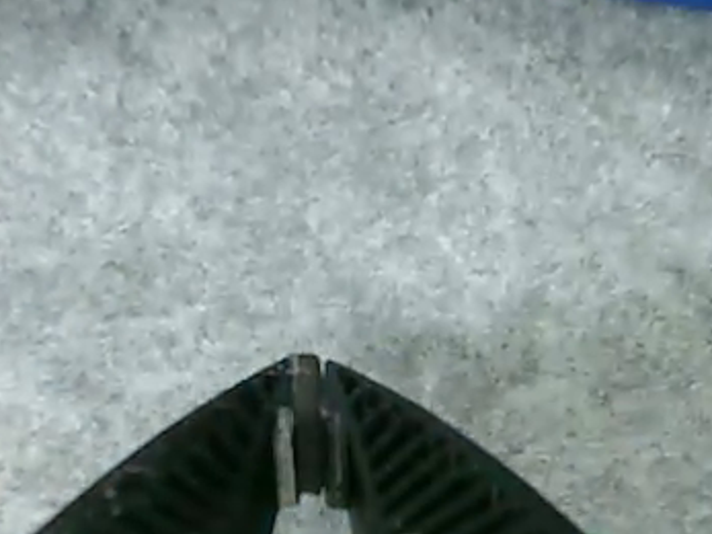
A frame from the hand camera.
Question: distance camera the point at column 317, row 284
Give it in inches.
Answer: 5.3 inches.

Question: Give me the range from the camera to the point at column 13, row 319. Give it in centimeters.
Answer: 13.6 centimeters.

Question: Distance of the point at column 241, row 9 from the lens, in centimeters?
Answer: 13.0 centimeters.

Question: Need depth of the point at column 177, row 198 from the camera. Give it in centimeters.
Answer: 13.4 centimeters.

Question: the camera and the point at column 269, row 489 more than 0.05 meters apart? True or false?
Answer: True.

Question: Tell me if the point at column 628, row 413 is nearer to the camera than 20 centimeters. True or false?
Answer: True.

